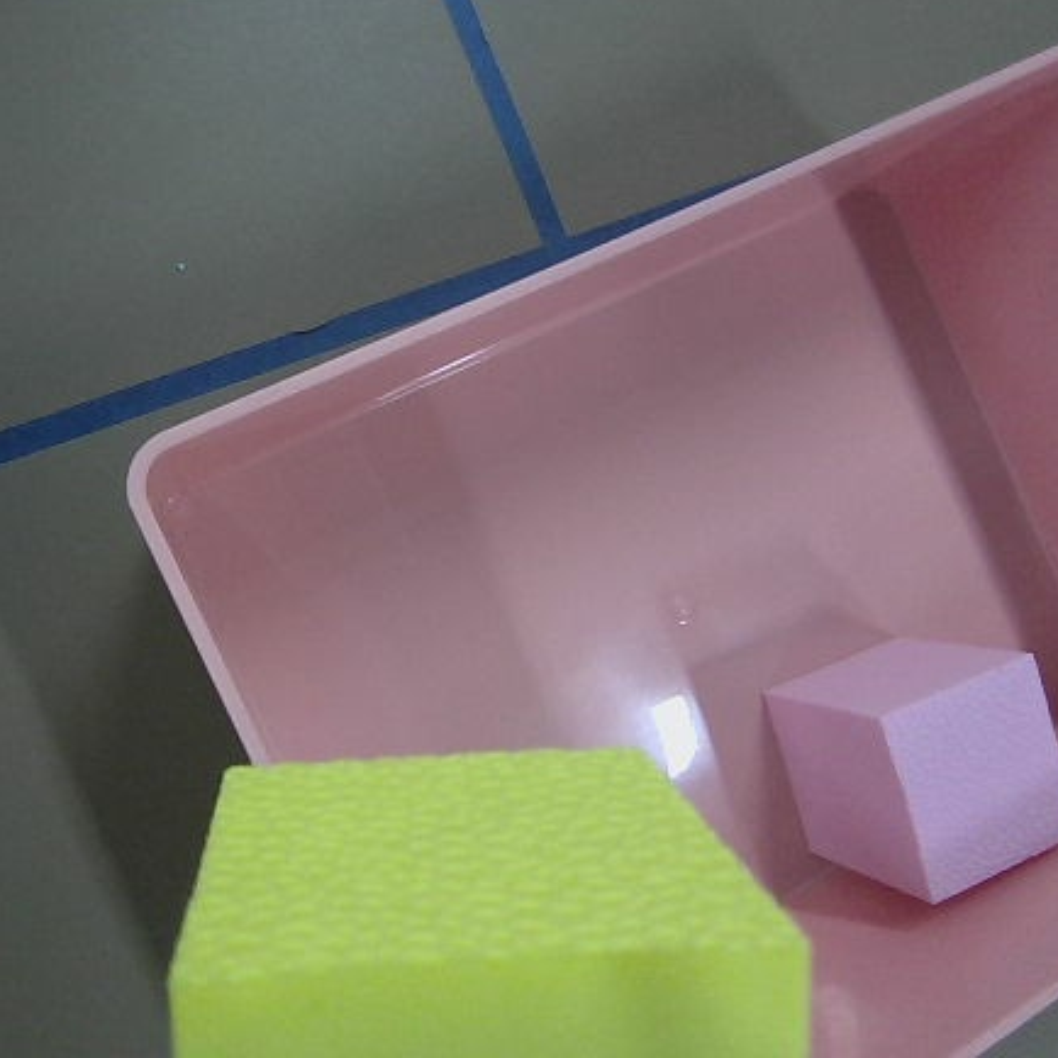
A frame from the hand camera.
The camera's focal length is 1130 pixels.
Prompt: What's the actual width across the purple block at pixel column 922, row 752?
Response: Roughly 86 millimeters.

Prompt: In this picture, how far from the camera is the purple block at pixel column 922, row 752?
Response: Maybe 348 millimeters.

